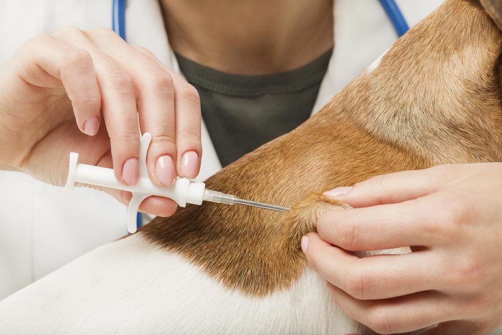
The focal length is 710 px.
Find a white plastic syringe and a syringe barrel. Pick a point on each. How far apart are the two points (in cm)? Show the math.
White plastic syringe: at (148, 188), depth ≈ 37.2 cm
Syringe barrel: at (143, 185), depth ≈ 37.3 cm
Gap across the image ≈ 0.3 cm
Depth gap = 37.3 − 37.2 = 0.1 cm
Total distance = √(gap across the image² + depth gap²) = √(0.3² + 0.1²) = 0.3 cm
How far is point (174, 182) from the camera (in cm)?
36.9
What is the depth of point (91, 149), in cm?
43.2
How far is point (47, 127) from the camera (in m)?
0.452
